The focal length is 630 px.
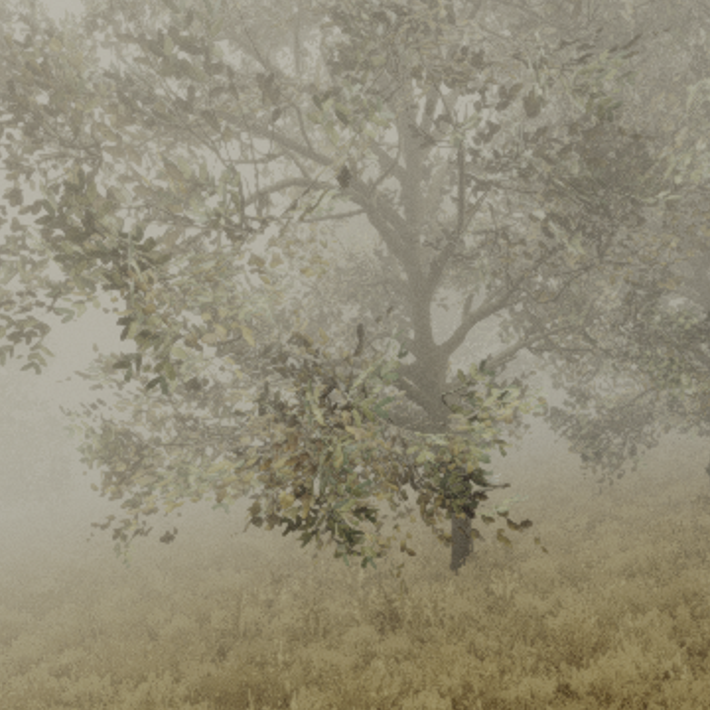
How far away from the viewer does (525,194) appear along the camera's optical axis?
819cm

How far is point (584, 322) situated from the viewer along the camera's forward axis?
13.2 metres

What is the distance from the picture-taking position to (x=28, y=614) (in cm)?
1179

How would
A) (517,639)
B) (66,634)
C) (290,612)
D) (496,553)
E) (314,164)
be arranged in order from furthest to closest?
1. (314,164)
2. (496,553)
3. (66,634)
4. (290,612)
5. (517,639)

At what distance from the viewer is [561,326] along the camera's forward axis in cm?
1264

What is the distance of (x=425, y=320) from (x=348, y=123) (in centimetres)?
538

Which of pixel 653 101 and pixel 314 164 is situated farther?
pixel 314 164

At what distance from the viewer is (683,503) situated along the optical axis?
14058 millimetres

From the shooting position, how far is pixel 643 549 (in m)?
9.12

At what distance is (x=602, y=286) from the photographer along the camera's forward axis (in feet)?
46.8

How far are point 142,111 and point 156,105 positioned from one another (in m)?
0.18

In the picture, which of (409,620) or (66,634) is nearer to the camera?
(409,620)

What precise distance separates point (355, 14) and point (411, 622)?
23.6ft

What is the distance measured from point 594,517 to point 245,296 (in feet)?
34.1

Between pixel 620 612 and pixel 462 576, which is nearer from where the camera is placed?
pixel 620 612

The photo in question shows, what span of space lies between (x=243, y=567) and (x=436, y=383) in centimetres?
627

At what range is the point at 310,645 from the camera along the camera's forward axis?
7.28 metres

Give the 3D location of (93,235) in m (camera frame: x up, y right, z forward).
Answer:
(1.17, -2.64, 6.87)

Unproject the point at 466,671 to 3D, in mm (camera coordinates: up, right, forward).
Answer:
(-3026, 1070, 5663)

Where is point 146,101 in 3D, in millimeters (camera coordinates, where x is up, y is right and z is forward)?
(2685, -2205, 7355)

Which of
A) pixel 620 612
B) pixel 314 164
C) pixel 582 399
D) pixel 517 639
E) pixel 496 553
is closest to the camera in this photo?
pixel 517 639

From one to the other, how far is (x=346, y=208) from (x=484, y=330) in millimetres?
9093

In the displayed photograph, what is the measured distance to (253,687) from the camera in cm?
628
